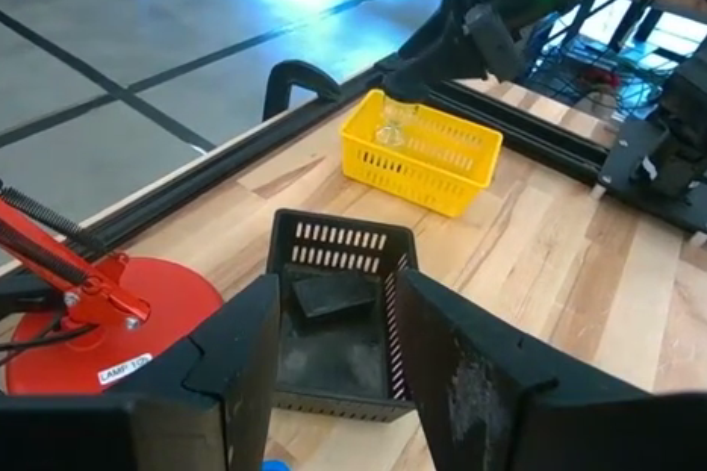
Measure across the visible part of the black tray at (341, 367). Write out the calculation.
True size ≈ 15.0 cm
Edges: (337, 415), (343, 218)
Size in pixels = √((343 - 337)² + (415 - 218)²) = 197 px
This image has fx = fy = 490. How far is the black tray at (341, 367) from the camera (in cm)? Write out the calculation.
Depth = focal length · true size / size in pixels = 490 · 15.0 / 197 = 37.3 cm
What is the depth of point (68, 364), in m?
0.30
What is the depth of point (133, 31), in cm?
268.5
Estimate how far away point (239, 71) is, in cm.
250.1
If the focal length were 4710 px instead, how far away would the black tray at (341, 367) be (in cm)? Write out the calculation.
Depth = focal length · true size / size in pixels = 4710 · 15.0 / 197 = 358.6 cm
